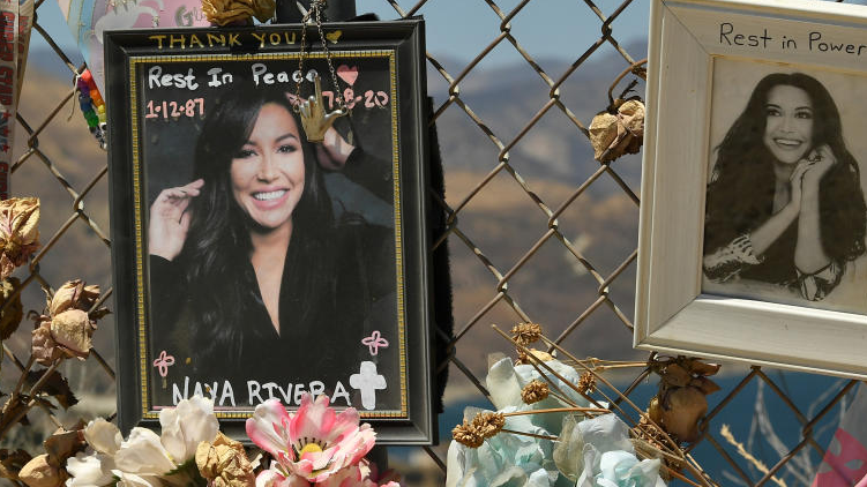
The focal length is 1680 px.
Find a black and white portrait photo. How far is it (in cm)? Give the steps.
Location: (792, 185)
Edges: (790, 65), (792, 302)
Span in the image = sqrt((792 - 790)^2 + (302 - 65)^2) = 237 px
Physical span: about 15.7 cm
Depth = focal length * physical span / span in the image = 1680 * 15.7 / 237 = 111.3 cm
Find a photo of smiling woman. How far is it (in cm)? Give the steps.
Location: (267, 259)
Edges: (248, 90), (285, 397)
Span in the image = sqrt((285 - 248)^2 + (397 - 90)^2) = 309 px
Physical span: about 22.5 cm
Depth = focal length * physical span / span in the image = 1680 * 22.5 / 309 = 122.3 cm
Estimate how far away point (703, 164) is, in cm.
110.9
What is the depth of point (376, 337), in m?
1.201
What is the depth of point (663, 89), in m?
1.101
